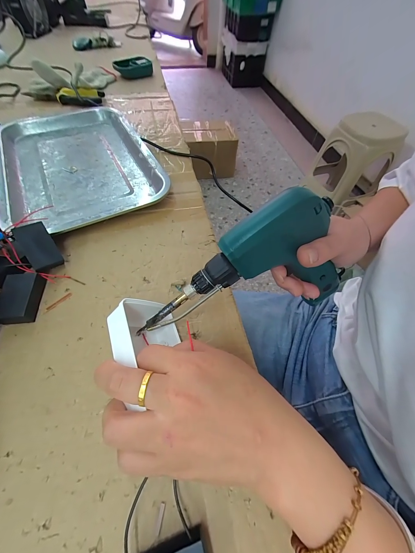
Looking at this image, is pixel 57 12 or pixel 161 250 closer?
pixel 161 250

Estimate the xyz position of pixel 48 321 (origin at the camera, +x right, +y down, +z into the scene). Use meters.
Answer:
(-0.156, 0.044, 0.223)

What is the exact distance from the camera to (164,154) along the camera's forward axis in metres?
0.390

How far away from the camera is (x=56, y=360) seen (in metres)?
0.204

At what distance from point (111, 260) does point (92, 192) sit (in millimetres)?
129

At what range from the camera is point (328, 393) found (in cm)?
27.5

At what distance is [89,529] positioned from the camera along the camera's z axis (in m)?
0.149

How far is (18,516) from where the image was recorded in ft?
0.495

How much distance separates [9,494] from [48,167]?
0.389m

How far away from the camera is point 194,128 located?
1.547m

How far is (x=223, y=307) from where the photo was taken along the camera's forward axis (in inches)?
9.33

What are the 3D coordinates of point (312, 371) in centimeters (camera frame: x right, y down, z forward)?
(14.8, 13.3, 32.1)

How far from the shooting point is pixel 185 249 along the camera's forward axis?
278mm

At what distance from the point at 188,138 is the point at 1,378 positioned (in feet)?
5.234

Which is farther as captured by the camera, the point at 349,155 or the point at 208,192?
the point at 208,192

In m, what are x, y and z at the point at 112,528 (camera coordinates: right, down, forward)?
(-0.062, 0.165, 0.150)

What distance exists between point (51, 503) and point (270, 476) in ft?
0.491

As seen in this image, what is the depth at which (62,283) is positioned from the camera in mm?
245

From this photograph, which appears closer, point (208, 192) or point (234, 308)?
point (234, 308)

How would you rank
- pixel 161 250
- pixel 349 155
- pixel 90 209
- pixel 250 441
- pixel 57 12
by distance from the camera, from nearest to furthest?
pixel 250 441 → pixel 161 250 → pixel 90 209 → pixel 57 12 → pixel 349 155

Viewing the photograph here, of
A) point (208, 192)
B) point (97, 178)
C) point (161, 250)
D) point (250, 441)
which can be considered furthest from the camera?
point (208, 192)

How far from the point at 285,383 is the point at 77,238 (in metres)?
0.355

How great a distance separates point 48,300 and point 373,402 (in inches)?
14.07
